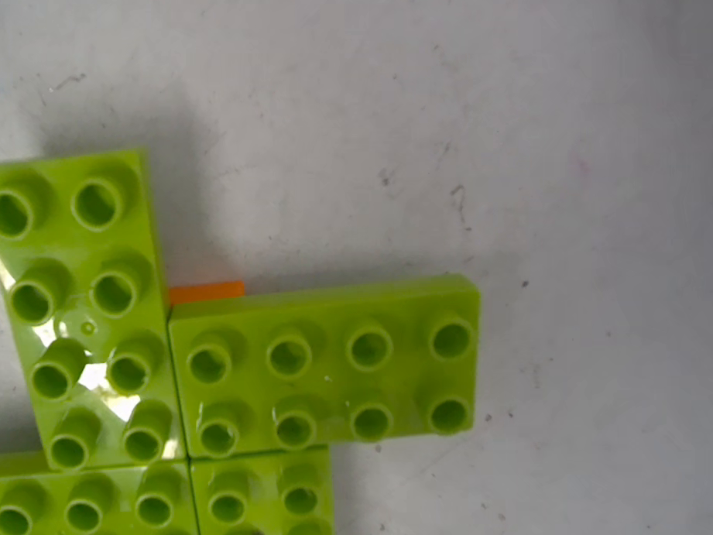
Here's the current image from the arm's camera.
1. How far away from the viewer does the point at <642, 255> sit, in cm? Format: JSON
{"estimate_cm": 14.0}
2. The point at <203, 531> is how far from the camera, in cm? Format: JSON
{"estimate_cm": 11.3}
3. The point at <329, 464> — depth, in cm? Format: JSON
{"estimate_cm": 11.6}
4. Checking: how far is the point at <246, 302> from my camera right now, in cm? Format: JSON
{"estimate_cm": 10.8}
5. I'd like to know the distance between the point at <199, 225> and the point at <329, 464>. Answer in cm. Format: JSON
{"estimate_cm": 5.8}
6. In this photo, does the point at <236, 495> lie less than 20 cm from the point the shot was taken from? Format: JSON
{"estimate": true}
